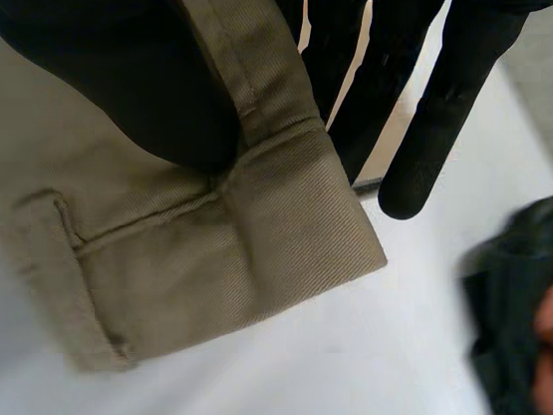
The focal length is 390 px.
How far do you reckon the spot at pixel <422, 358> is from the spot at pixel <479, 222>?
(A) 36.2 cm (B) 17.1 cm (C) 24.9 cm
B
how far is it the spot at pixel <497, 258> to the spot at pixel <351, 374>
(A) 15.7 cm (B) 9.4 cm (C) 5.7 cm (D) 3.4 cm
A
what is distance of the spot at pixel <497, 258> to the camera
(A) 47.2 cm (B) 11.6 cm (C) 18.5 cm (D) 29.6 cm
D
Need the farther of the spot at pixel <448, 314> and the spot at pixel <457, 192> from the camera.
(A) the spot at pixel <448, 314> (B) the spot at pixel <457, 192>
B
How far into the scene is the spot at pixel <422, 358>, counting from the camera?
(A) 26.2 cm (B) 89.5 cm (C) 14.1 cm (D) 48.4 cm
A
